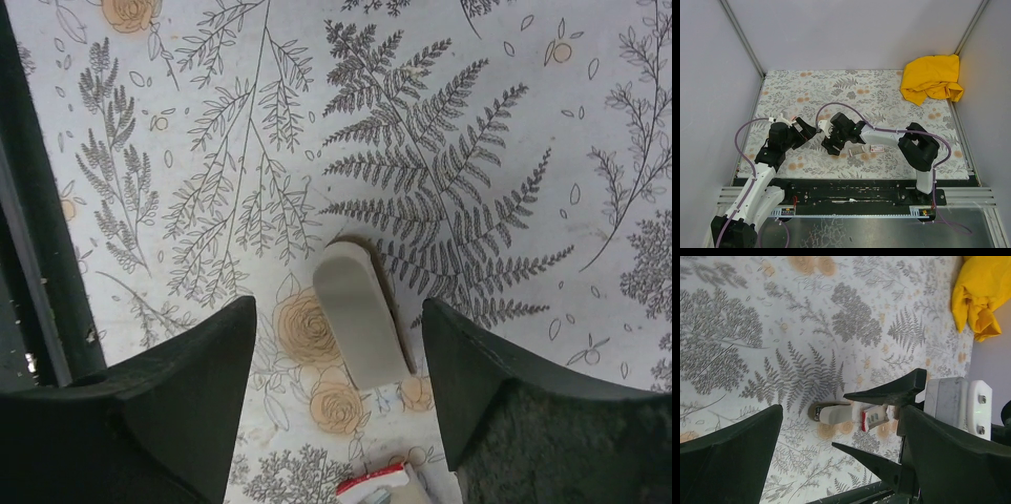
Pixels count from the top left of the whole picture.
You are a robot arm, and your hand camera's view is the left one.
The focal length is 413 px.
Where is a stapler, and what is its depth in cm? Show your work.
Position in the image: (362, 325)
Edges: (330, 326), (388, 303)
Span in the image = √((388 − 330)² + (326 − 303)²) = 62 px
Real span ≈ 2.5 cm
Distance from the camera = focal length × real span ÷ span in the image = 413 × 2.5 ÷ 62 = 16.7 cm
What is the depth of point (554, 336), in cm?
18.3
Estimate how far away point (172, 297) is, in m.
0.20
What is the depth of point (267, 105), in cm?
18.6
